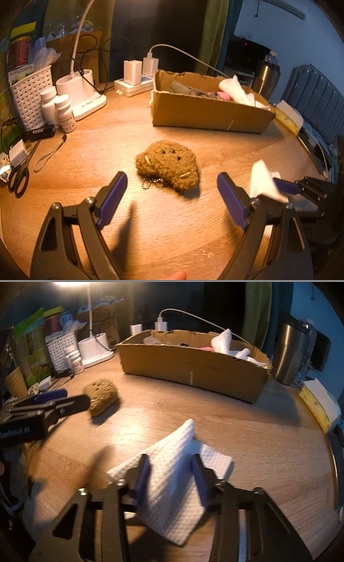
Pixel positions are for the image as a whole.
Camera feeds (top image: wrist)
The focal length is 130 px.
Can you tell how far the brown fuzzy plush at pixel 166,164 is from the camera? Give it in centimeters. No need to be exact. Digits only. 14
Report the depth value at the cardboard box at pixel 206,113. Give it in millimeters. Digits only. 210
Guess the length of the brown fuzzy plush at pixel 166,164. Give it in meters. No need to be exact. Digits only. 0.07
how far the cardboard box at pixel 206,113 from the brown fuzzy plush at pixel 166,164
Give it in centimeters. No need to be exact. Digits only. 12
